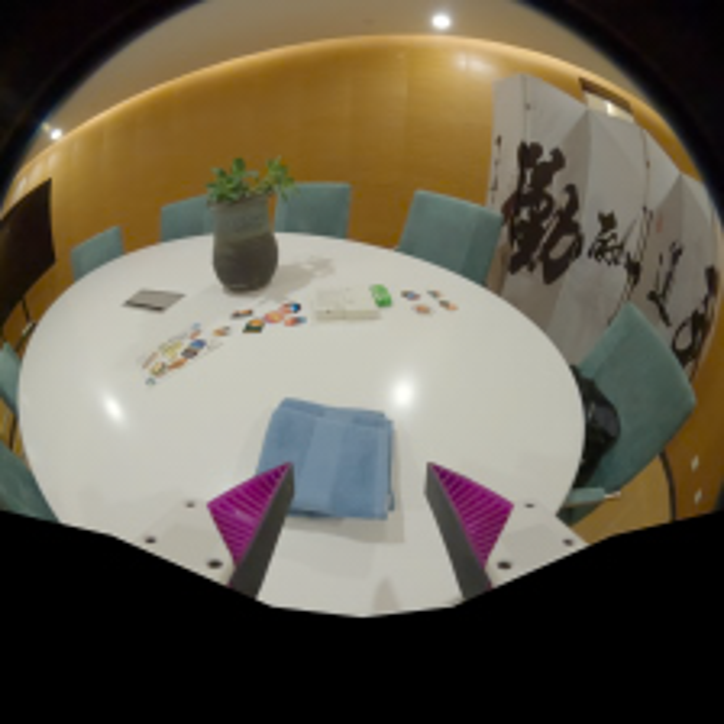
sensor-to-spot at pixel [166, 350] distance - 21.9 in.
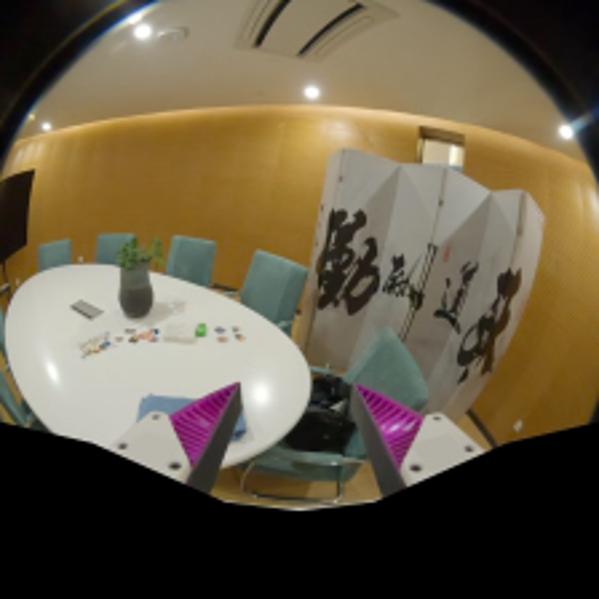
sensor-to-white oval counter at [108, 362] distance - 26.1 in.
